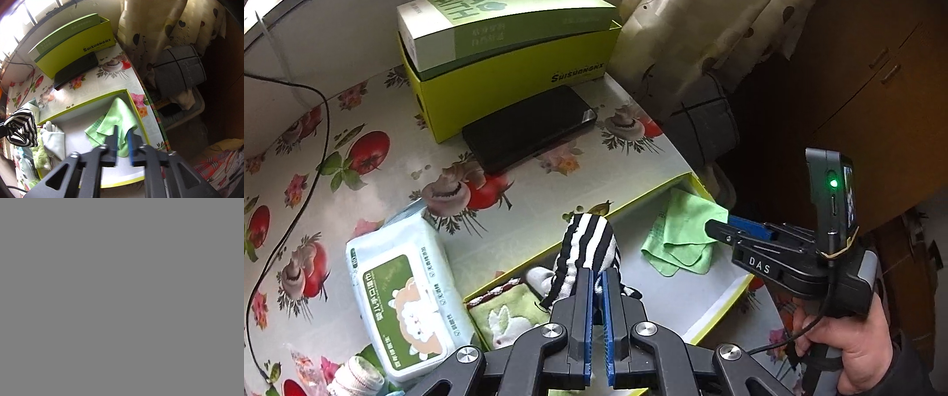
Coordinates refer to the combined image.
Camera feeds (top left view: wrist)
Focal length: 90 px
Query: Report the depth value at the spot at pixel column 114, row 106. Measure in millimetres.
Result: Looks like 165 mm.
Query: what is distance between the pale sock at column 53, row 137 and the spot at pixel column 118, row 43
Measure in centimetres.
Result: Straight line: 33.2 cm.
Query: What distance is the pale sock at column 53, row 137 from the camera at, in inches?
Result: About 5.6 in from the camera.
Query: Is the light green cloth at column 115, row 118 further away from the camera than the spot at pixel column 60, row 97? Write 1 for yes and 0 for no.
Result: 0
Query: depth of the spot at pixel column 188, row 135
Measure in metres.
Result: I'd estimate 0.563 m.
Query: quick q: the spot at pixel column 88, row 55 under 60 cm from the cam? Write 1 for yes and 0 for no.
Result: 1
